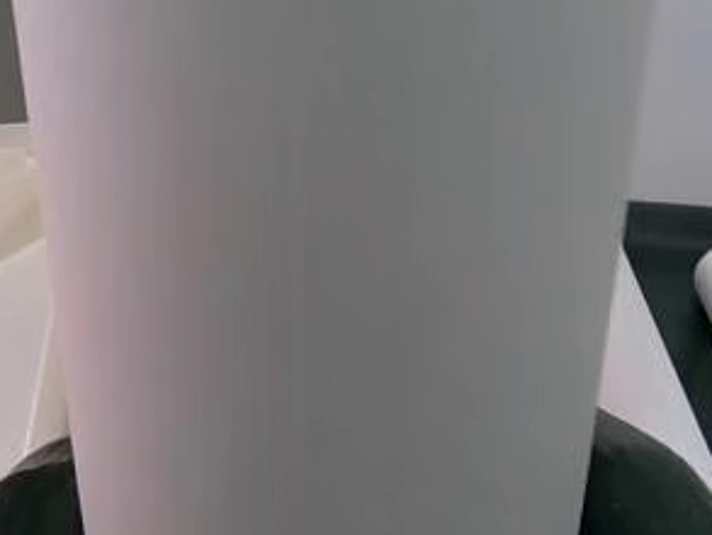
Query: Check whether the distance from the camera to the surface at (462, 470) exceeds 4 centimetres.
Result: yes
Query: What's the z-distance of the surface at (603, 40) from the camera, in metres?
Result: I'd estimate 0.058 metres.
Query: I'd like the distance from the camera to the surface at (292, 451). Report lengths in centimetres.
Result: 5.6 centimetres.
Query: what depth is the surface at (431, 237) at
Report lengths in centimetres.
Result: I'd estimate 5.5 centimetres.
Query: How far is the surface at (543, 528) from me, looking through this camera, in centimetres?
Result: It's roughly 6.3 centimetres from the lens.
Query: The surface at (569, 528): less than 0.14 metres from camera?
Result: yes
